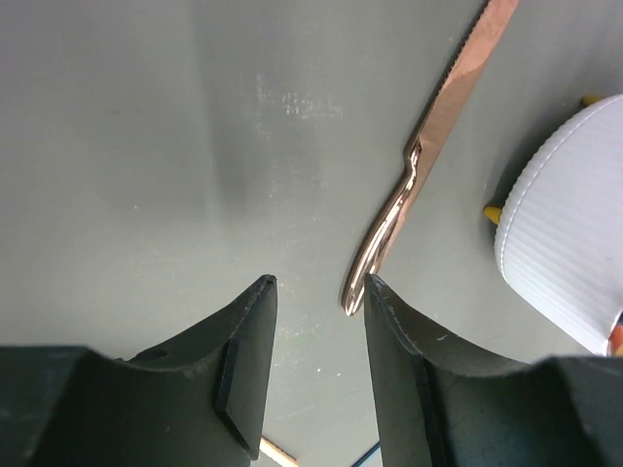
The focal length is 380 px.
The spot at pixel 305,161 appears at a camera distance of 0.173 metres.
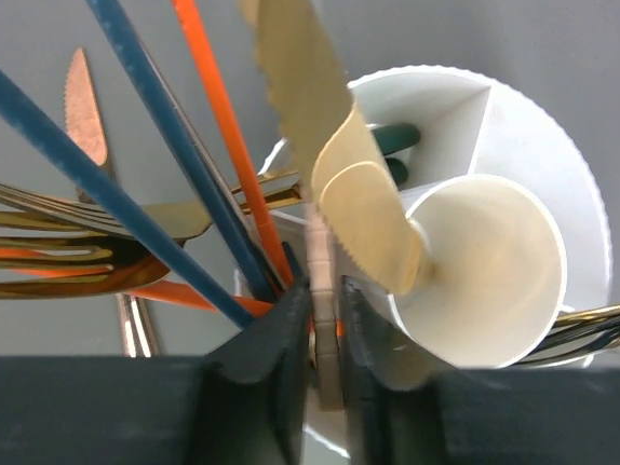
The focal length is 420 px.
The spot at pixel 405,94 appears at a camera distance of 0.163 metres.
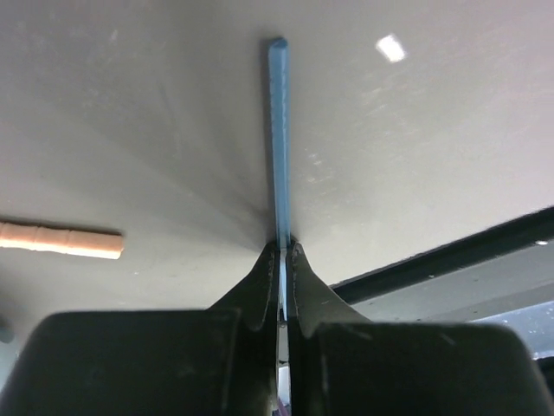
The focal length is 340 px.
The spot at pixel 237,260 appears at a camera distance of 0.155 metres.
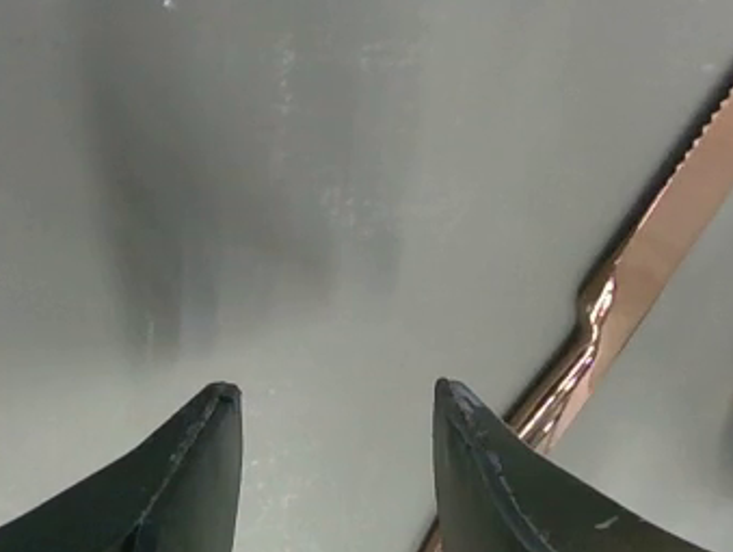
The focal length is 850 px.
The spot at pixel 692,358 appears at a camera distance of 0.228 metres.
